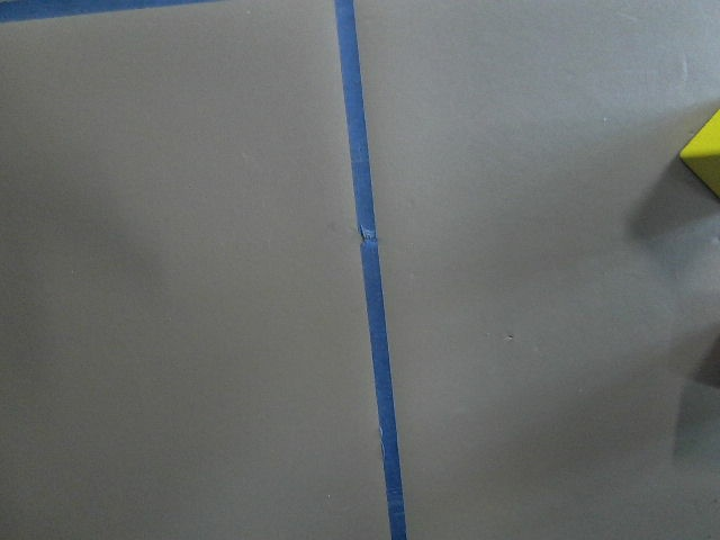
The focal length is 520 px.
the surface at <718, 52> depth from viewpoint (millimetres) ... 291
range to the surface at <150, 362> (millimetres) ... 297
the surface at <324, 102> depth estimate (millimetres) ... 281
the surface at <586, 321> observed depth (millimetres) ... 310
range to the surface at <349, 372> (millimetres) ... 305
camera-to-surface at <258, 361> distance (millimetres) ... 301
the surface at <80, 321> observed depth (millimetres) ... 290
